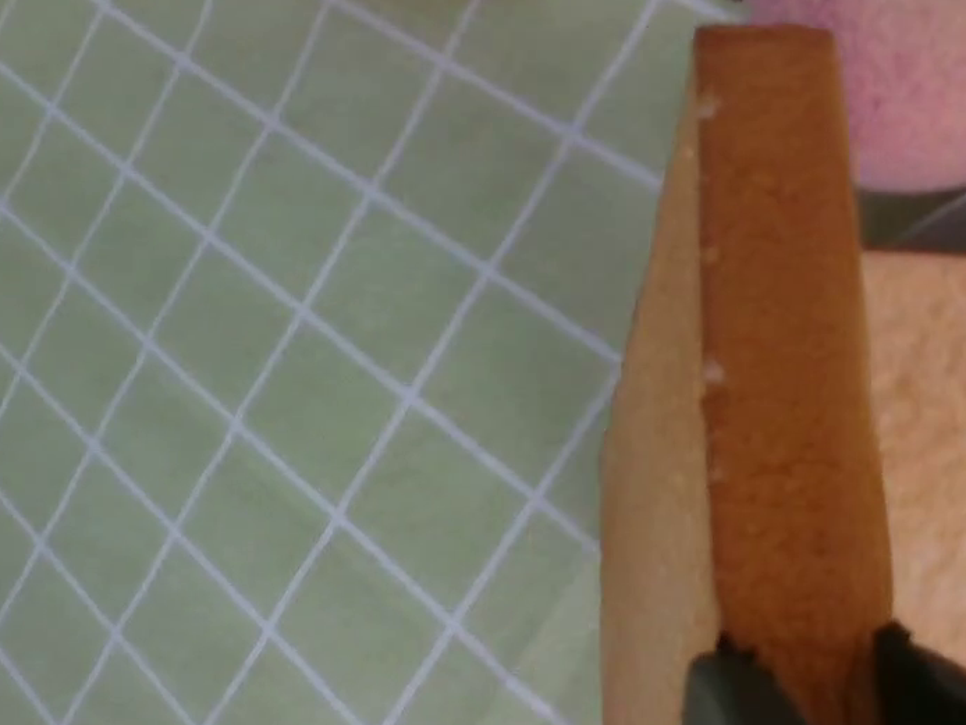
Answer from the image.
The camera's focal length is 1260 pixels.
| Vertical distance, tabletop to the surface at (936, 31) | 67 mm |
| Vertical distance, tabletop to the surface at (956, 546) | 48 mm |
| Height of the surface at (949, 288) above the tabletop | 45 mm |
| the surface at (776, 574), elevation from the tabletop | 163 mm |
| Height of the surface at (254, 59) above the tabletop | 0 mm |
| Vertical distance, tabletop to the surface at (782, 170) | 145 mm |
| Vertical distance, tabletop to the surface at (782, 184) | 146 mm |
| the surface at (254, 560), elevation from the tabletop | 0 mm |
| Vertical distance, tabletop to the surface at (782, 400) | 155 mm |
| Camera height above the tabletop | 286 mm |
